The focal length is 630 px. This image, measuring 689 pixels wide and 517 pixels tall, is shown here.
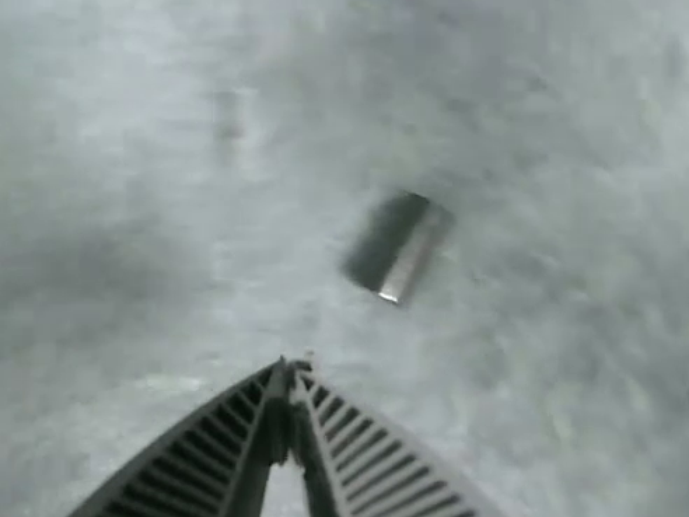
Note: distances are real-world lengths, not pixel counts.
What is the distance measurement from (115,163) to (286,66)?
7.1cm

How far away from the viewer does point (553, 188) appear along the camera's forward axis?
0.671 ft

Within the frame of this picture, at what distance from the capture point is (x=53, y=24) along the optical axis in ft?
0.78

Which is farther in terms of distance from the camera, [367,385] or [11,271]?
[11,271]

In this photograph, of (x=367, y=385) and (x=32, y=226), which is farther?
(x=32, y=226)

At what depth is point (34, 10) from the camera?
240 millimetres

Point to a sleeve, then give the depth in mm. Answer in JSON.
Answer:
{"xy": [398, 245], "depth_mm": 207}

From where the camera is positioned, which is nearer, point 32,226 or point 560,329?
point 560,329

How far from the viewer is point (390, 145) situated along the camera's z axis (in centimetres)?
21.4

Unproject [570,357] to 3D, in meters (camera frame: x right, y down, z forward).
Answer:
(0.070, 0.031, 0.198)

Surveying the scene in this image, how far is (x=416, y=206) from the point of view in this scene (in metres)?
0.20

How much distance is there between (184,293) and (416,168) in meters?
0.09

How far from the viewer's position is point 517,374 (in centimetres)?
19.9

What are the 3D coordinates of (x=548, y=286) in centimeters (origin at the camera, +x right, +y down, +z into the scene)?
(6.4, 0.9, 20.1)

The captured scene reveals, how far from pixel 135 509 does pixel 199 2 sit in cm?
19.4

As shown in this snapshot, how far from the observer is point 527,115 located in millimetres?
208

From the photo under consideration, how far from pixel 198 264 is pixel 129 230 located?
2.9cm

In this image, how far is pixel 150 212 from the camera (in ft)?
0.73
